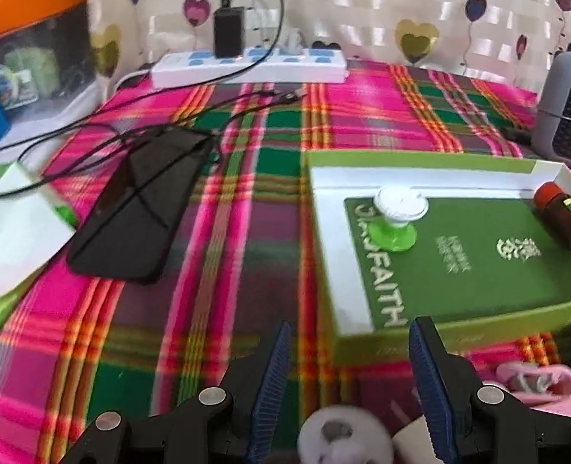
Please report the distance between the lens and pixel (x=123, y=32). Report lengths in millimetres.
418
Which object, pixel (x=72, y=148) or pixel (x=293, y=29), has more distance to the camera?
pixel (x=293, y=29)
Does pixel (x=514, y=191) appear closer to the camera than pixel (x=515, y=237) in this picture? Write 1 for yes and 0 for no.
0
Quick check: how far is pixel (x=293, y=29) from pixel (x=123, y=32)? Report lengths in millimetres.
246
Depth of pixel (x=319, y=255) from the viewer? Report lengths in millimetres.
195
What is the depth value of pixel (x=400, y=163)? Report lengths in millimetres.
255
